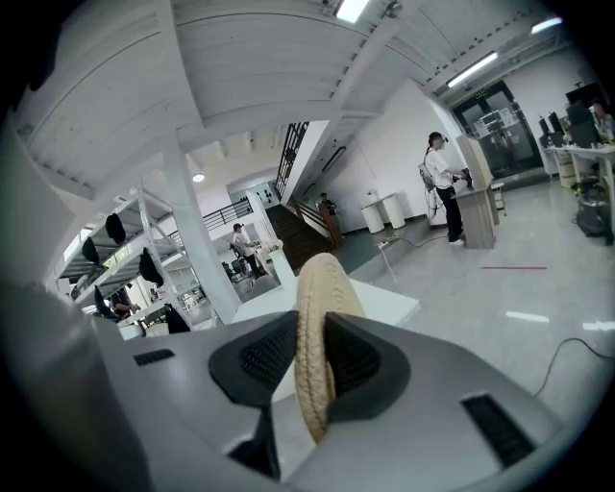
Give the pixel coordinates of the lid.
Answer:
(316, 298)

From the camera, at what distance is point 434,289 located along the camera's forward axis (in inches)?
44.28

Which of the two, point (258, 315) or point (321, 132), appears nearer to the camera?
point (258, 315)

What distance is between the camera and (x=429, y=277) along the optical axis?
4.398 ft

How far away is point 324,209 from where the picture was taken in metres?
3.689

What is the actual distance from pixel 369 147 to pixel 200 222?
355.3 cm

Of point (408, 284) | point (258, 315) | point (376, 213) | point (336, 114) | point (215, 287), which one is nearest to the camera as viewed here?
point (258, 315)

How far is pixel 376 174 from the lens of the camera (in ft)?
10.070

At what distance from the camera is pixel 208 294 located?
46.18 inches

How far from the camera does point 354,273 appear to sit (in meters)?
1.869

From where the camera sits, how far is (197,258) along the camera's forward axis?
1.171 meters

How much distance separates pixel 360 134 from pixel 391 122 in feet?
2.791

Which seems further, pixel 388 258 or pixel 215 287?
pixel 388 258

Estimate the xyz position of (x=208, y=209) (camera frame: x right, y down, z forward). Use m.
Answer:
(-4.617, -1.451, 5.638)

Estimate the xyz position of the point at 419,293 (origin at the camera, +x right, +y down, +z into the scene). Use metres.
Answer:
(1.092, 0.517, 1.207)

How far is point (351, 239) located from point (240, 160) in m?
6.250

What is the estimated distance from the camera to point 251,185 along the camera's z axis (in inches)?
255.33

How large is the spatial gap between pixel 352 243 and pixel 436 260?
1.990m
